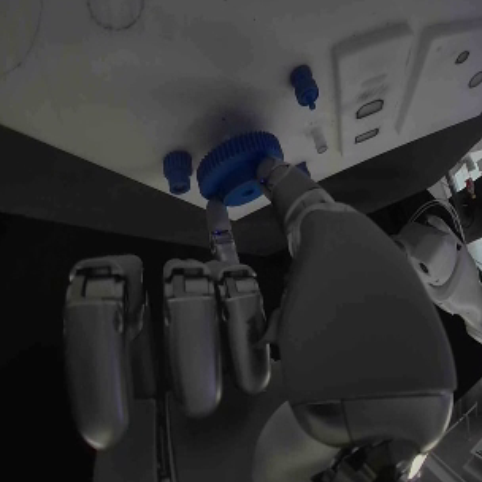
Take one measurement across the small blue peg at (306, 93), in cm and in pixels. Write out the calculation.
Real span: about 2.3 cm
Edges: (297, 68), (313, 109)
Apparent span = sqrt((313 - 297)^2 + (109 - 68)^2) = 44 px
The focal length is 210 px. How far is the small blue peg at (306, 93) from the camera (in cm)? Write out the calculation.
Distance from the camera = focal length * real span / apparent span = 210 * 2.3 / 44 = 11.0 cm
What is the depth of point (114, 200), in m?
0.157
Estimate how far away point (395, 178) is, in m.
0.363
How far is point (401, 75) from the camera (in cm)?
11.8
